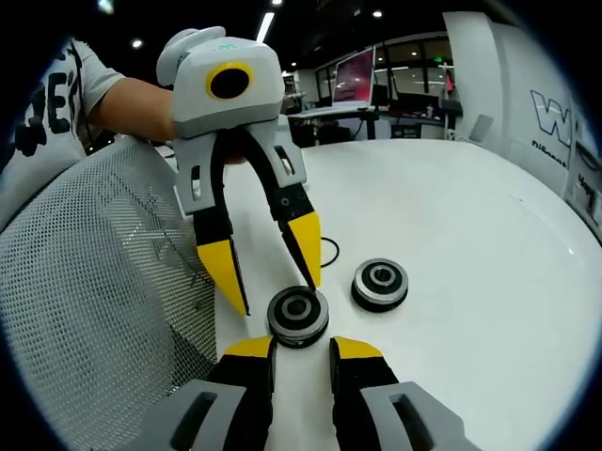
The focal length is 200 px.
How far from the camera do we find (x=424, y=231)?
0.628 ft

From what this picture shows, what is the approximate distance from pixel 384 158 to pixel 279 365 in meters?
0.425

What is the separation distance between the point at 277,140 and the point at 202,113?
0.056 m

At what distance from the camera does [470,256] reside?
151mm

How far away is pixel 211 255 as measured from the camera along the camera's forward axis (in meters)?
0.112

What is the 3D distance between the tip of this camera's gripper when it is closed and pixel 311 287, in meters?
0.029

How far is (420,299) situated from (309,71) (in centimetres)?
483.8

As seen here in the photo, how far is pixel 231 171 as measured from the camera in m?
0.454

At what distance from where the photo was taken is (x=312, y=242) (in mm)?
125

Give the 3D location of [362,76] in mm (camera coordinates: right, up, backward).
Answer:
(197, 539, -478)

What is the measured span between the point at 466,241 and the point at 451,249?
0.104 ft

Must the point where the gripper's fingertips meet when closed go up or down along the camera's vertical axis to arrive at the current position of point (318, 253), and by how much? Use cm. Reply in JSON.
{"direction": "up", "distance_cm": 5.2}

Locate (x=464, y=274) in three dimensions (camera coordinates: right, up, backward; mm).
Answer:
(149, -34, -138)

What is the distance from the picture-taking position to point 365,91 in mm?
484

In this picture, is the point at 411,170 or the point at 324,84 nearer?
the point at 411,170

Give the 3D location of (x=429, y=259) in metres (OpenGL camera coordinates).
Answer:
(0.119, -0.020, -0.161)

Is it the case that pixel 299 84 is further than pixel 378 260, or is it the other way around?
pixel 299 84

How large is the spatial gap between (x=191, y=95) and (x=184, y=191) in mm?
62

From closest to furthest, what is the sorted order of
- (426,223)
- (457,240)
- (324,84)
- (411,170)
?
(457,240)
(426,223)
(411,170)
(324,84)

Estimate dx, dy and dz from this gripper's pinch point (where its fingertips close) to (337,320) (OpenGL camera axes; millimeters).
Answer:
(20, 2, -9)

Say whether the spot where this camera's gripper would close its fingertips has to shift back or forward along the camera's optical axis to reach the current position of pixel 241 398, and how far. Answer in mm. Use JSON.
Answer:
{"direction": "back", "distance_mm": 77}

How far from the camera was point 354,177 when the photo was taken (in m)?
0.318

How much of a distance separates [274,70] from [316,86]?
15.323 feet

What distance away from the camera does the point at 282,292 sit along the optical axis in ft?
0.455

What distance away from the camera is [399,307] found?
0.434ft

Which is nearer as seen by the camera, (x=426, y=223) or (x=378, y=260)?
(x=378, y=260)

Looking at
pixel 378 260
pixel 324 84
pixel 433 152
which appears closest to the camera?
pixel 378 260
